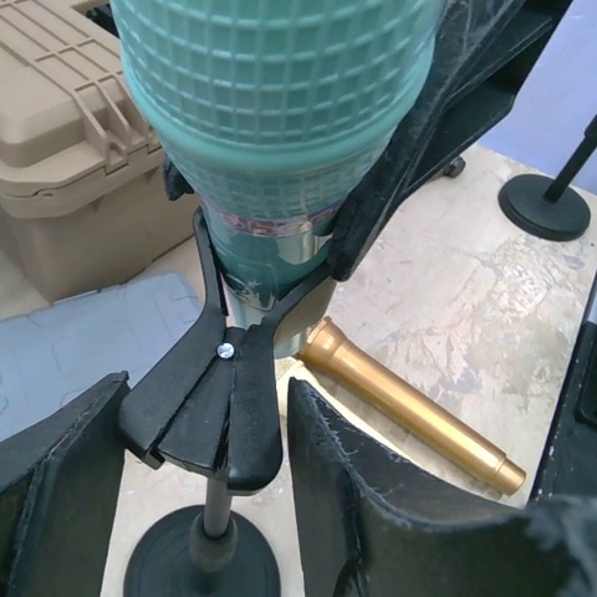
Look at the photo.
If air were blown at the clip stand near column 197, row 411 from the photo's middle outward, which way would the clip stand near column 197, row 411 be pushed, right or left?
left
If this photo were cropped to just its left half, would most of the clip stand near column 197, row 411 survive the crop?
yes
Is the gripper's horizontal pixel coordinate larger or smaller than the gold microphone near column 332, row 355's, when x is measured from the left edge of the camera image?
smaller
